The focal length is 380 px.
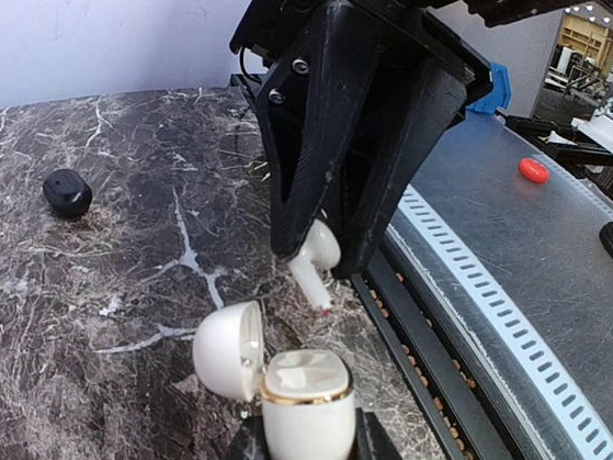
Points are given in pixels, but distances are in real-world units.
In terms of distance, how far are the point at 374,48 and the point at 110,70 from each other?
0.638 m

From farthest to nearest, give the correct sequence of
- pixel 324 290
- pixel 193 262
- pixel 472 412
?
pixel 193 262, pixel 472 412, pixel 324 290

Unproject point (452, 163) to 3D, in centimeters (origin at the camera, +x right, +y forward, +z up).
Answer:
(19.3, 46.9, 8.9)

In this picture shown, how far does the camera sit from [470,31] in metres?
0.915

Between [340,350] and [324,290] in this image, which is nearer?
[324,290]

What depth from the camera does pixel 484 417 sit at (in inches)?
7.68

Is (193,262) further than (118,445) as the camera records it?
Yes

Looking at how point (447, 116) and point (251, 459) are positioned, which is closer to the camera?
point (251, 459)

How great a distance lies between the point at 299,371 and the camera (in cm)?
8.3

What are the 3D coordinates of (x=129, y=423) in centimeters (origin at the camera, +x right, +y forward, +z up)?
(-9.3, 16.6, -10.2)

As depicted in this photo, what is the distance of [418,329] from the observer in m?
0.247

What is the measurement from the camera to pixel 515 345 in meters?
0.240

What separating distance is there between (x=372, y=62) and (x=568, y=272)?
33.5 centimetres

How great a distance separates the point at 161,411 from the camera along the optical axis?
0.176 meters

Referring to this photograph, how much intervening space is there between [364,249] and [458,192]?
1.105 ft

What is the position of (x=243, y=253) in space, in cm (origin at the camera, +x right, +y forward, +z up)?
(-4.8, 28.5, -1.8)

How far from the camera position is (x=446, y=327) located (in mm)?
251

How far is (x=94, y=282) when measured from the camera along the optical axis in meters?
0.237

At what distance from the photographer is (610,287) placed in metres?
0.307

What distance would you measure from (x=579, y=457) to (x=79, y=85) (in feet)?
2.689

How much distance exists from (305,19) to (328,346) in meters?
0.184

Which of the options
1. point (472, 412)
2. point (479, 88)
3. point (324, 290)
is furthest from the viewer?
point (472, 412)

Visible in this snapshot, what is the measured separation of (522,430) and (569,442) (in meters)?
0.039
